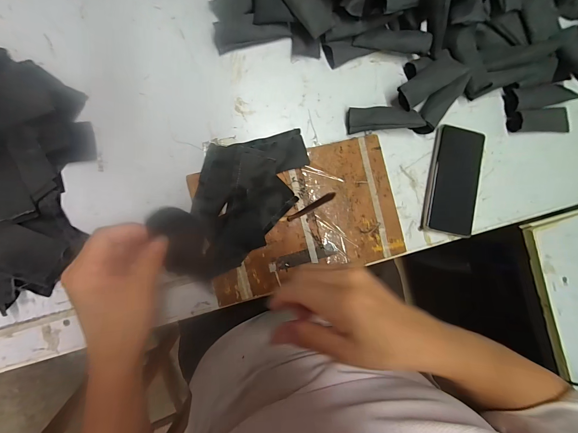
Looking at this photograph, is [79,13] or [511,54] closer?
[79,13]

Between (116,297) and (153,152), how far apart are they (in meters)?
0.218

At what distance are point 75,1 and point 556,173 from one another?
0.747 m

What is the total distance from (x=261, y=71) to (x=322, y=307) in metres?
0.339

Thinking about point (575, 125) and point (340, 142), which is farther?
point (575, 125)

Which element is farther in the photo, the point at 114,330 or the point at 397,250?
the point at 397,250

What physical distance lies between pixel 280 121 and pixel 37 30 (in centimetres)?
32.8

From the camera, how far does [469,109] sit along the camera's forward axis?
0.429 meters

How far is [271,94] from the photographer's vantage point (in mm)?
389

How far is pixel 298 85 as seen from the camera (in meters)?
0.395

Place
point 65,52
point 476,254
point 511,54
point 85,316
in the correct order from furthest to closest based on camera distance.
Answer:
point 476,254 → point 511,54 → point 65,52 → point 85,316

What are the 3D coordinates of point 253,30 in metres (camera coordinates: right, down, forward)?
(-0.048, -0.257, 0.379)

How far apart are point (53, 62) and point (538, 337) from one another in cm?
84.8

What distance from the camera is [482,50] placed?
410 mm

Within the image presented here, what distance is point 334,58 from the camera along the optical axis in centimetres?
39.6

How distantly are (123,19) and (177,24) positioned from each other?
6.7cm

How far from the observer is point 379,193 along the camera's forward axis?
15.45 inches

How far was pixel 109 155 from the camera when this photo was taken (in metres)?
0.361

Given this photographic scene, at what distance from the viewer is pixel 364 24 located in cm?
37.5

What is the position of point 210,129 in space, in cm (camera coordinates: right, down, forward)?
(-10.8, -11.9, 37.6)

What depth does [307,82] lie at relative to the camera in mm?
396

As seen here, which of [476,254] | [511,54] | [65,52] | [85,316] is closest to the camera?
[85,316]

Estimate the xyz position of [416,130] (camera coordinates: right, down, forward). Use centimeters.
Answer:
(19.2, -13.0, 41.0)
